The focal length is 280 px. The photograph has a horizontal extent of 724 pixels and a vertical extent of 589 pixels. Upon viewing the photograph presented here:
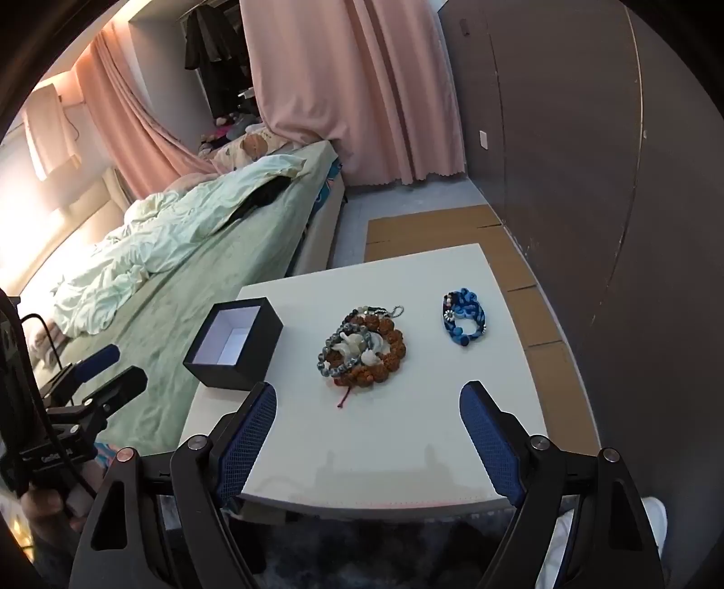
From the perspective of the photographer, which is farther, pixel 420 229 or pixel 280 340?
pixel 420 229

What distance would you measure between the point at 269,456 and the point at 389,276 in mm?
298

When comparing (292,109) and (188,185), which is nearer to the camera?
(292,109)

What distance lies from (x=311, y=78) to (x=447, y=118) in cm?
82.3

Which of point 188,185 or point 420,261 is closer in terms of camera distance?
point 420,261

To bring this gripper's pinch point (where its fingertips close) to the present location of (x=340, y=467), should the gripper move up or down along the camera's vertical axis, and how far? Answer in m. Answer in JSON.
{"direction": "down", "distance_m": 0.114}

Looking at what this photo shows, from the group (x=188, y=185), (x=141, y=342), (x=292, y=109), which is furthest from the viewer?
(x=188, y=185)

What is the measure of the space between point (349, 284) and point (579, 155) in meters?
0.637

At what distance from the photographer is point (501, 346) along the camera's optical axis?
0.928 feet

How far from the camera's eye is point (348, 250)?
1.329m

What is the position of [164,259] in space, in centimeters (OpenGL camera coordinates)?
(-66.4, 17.2, -72.9)

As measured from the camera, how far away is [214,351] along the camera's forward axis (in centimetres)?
37.5

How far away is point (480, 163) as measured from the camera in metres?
1.286

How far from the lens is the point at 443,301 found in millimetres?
327

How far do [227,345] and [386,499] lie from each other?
12.86 inches

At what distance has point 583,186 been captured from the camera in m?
0.472

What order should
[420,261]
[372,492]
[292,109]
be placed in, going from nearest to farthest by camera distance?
1. [372,492]
2. [420,261]
3. [292,109]

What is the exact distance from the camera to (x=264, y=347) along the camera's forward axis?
349mm

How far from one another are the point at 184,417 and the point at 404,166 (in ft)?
5.503

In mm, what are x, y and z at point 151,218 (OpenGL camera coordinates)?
(-1202, 524, -1157)

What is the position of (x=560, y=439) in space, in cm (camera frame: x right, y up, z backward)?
(49.0, -32.0, -52.4)

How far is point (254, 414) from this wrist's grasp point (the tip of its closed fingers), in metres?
0.058

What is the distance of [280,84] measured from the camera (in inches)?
45.09

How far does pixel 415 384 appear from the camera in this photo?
0.286 metres

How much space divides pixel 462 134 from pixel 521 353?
65.84 inches

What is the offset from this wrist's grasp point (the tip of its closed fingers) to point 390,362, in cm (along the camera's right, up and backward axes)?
(2.5, -1.8, -16.7)

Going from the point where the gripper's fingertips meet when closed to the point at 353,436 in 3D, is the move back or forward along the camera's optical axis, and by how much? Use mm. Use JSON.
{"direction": "forward", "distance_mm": 132}
